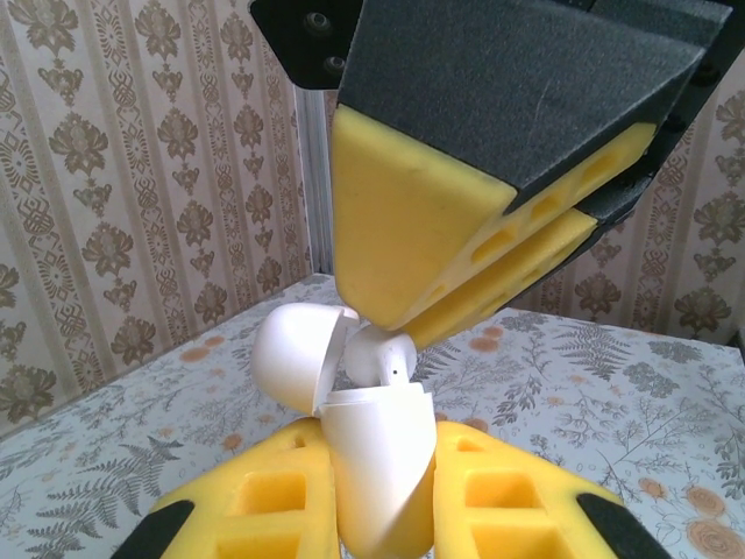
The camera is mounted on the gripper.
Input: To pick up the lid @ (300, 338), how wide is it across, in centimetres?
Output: Around 1.8 cm.
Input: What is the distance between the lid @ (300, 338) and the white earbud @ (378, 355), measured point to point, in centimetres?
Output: Around 1.6 cm.
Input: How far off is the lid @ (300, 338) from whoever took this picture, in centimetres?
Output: Around 8.9 cm.
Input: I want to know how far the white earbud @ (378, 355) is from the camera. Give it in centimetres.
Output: Around 9.3 cm.
